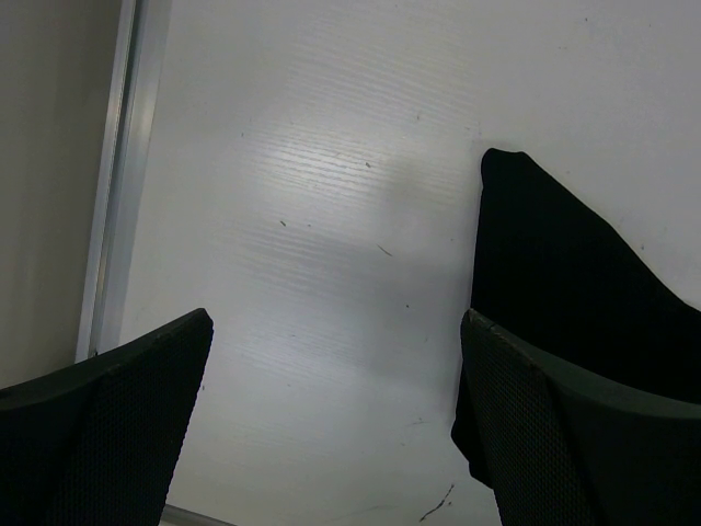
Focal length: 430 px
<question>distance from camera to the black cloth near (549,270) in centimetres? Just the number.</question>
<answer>28.0</answer>
